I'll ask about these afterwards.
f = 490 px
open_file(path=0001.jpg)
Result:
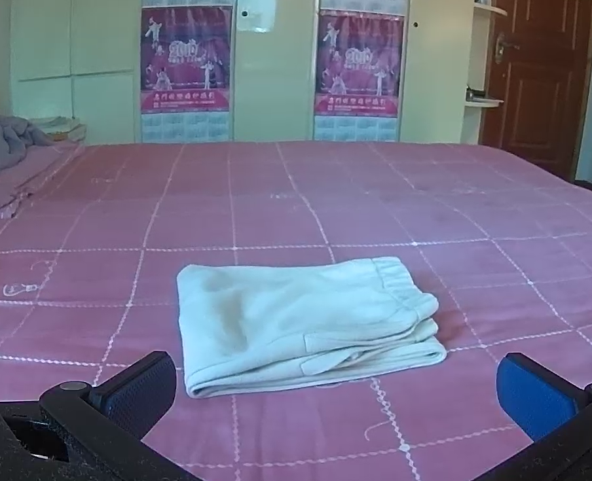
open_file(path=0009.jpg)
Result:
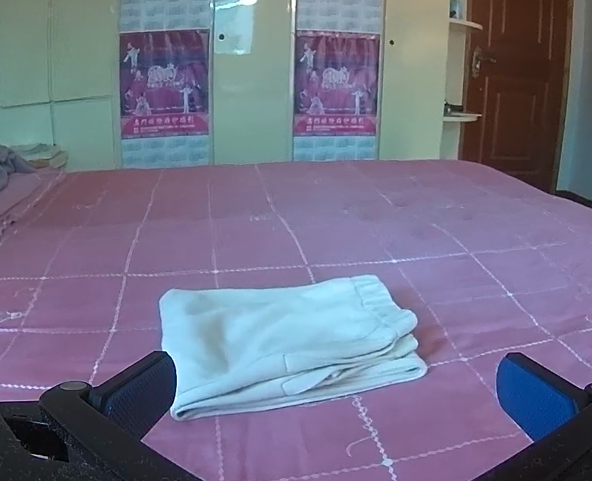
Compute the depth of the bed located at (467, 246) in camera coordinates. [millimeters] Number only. 929
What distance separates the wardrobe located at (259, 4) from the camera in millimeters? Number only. 1918
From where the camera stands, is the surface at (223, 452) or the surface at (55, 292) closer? surface at (223, 452)
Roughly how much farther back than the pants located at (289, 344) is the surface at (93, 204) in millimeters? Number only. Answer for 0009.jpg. 674
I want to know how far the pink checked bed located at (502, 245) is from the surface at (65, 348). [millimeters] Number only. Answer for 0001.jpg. 764
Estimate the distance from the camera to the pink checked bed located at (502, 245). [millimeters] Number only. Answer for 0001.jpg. 858
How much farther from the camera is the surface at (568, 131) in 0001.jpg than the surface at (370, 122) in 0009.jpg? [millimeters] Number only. 711
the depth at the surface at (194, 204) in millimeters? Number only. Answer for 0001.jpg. 1113
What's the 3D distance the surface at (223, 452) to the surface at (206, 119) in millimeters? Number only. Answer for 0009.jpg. 1813
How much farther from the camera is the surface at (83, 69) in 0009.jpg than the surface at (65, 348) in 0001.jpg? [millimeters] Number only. 1236
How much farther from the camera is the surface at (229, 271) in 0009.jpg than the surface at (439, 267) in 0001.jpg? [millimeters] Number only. 131
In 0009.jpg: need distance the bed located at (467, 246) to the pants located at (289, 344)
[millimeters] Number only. 503
